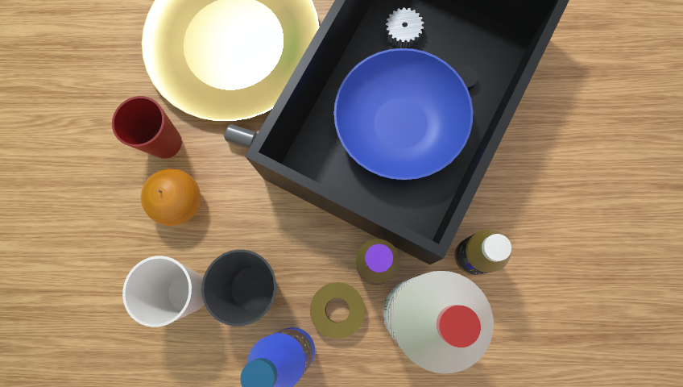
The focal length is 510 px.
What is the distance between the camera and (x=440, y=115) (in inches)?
28.17

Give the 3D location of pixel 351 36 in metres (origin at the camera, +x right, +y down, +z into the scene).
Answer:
(0.015, -0.232, 0.748)

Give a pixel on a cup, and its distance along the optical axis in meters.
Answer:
[144,125], 0.707 meters

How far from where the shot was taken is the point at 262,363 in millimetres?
446

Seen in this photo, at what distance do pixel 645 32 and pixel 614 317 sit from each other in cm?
41.4

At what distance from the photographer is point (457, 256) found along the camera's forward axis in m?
0.669

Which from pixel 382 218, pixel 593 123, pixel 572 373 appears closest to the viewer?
pixel 382 218

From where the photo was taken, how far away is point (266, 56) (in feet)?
2.467

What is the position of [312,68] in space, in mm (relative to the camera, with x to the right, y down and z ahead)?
(-37, -159, 642)

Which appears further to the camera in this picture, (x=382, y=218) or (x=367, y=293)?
(x=367, y=293)

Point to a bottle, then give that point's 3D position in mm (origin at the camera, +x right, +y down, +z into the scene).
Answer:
(279,359), at (-60, 161, 489)

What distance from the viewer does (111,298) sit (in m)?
0.693

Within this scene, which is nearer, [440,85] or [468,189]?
[468,189]

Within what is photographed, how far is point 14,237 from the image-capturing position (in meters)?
0.716

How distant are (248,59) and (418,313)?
0.492 metres

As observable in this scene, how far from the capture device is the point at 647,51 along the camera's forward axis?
28.91 inches

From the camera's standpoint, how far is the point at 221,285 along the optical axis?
2.147 feet

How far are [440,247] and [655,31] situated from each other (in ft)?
1.599

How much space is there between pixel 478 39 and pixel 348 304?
427 mm
